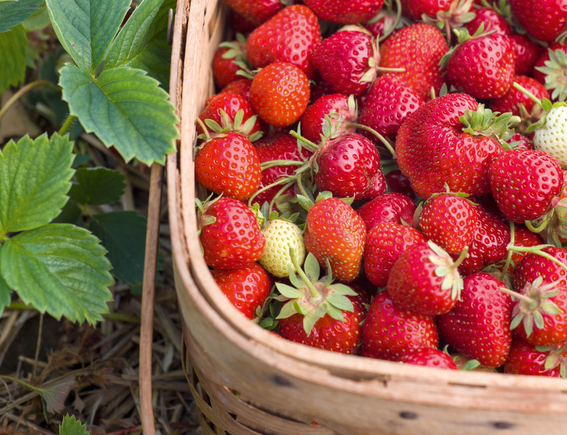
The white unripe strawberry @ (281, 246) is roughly seventeen millimetres across.
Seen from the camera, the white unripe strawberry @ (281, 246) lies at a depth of three hundred twenty-one millimetres.
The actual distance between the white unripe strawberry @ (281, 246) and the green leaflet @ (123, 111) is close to eighty-nine millimetres.
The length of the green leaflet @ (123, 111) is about fifty-seven millimetres.
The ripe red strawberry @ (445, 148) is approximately forty-four millimetres in width.
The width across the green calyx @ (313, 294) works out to thirty-four millimetres.
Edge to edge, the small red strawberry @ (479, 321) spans thirty millimetres.
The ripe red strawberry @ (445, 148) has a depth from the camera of three hundred twenty-six millimetres.
